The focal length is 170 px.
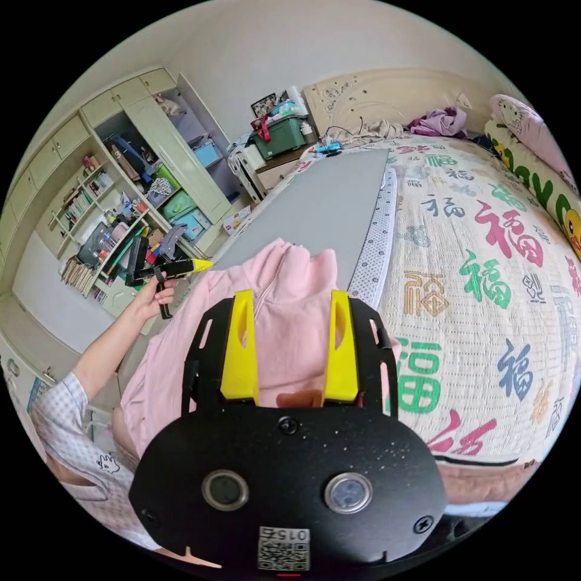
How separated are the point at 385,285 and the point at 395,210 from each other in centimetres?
24.7

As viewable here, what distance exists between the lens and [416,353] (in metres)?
0.186

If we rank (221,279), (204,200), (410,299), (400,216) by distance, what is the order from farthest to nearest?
(204,200)
(221,279)
(400,216)
(410,299)

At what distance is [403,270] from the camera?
0.871 ft

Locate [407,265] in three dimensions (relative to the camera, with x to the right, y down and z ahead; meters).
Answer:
(0.218, -0.052, 0.267)

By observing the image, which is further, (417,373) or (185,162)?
(185,162)

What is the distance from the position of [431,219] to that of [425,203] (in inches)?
3.33

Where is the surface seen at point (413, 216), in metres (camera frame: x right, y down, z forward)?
(0.304, -0.190, 0.325)

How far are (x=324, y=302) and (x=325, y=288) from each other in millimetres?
28

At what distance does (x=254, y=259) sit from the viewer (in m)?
0.425

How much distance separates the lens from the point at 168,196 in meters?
1.720

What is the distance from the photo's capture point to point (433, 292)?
218 mm

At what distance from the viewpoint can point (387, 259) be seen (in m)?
0.287

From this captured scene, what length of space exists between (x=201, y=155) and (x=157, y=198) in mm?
928

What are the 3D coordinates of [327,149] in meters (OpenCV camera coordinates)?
(0.297, -1.102, 1.005)

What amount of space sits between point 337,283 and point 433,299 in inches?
6.73

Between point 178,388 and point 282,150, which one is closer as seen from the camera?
point 178,388

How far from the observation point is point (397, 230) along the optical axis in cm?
32.2

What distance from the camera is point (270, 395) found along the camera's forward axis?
225 millimetres

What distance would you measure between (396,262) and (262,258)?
0.304 meters

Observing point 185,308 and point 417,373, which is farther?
point 185,308

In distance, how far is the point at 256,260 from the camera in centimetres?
42.0

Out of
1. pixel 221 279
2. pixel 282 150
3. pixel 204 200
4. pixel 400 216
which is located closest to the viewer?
pixel 400 216
